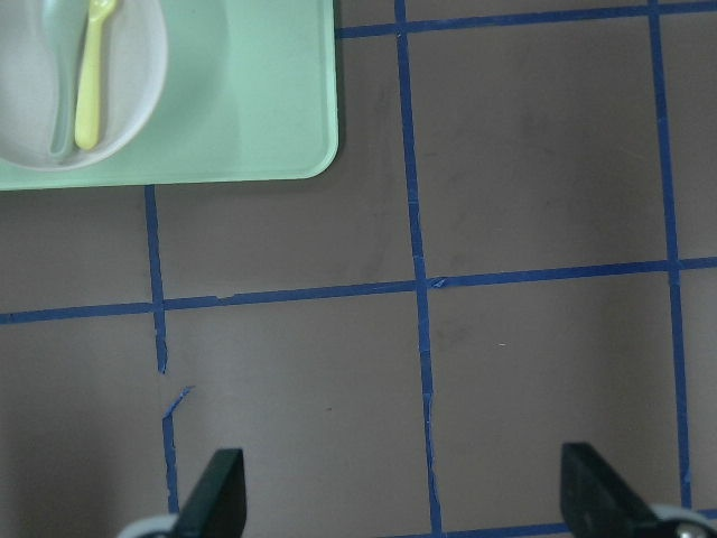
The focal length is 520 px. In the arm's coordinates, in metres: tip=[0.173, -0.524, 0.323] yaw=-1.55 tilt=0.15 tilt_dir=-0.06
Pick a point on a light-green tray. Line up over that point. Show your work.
Light-green tray: at (244, 112)
Spot straight below the gripper: (373, 350)
Offset right in the image ≈ -0.115 m
Offset up in the image ≈ 0.221 m
Image right, in the arm's axes = (cos(yaw), sin(yaw)) = (cos(-1.55), sin(-1.55)) = (0.021, -1.000)
Image up, in the arm's axes = (-sin(yaw), cos(yaw)) = (1.000, 0.021)
Move = offset right × image right + offset up × image up = -0.115 × (0.021, -1.000) + 0.221 × (1.000, 0.021) = (0.219, 0.120) m
Goal = tip + move = (0.173, -0.524) + (0.219, 0.120) = (0.392, -0.404) m
Length of the move = √(0.219² + 0.120²) = 0.250 m
Lined up already (within 0.02 m)? 0.250 ≥ 0.02, so no
